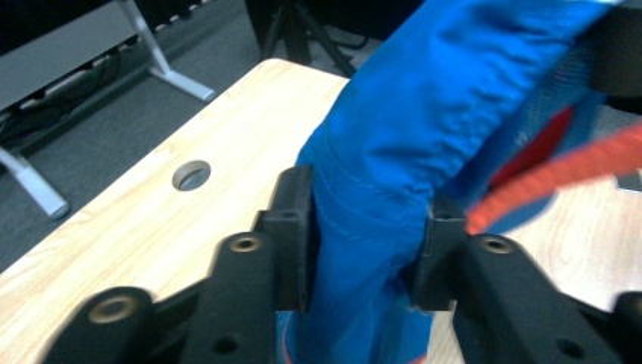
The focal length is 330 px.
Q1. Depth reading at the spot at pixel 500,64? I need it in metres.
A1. 0.06 meters.

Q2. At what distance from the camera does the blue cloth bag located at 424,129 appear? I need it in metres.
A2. 0.07 meters.

